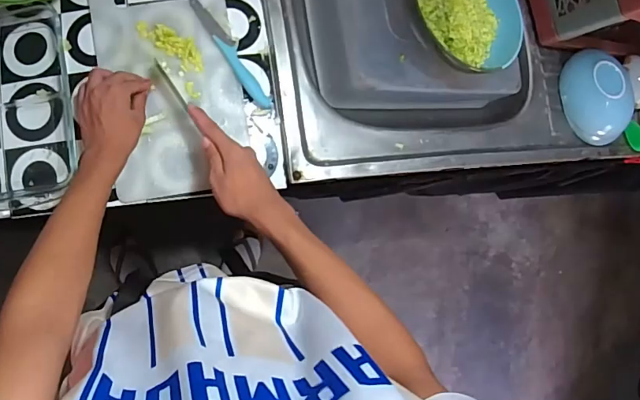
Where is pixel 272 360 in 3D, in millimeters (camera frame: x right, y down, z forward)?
(-37, 137, 399)

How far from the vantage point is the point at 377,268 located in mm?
1614

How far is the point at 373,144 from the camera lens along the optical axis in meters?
0.744

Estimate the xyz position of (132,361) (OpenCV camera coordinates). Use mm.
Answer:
(-157, 140, 379)

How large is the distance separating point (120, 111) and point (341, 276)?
331mm

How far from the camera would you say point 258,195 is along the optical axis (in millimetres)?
568

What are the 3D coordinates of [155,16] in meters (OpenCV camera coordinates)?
(-0.227, -0.272, 0.645)

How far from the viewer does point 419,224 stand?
65.44 inches

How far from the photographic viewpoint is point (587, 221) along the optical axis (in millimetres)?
2077

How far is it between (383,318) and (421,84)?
0.414 metres

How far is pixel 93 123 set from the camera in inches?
21.61

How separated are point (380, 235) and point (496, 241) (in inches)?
21.23

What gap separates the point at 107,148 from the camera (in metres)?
0.534

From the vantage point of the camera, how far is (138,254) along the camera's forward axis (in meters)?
1.369

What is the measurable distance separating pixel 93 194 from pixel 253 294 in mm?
207

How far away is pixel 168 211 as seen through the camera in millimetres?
1450

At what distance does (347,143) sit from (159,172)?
281 mm
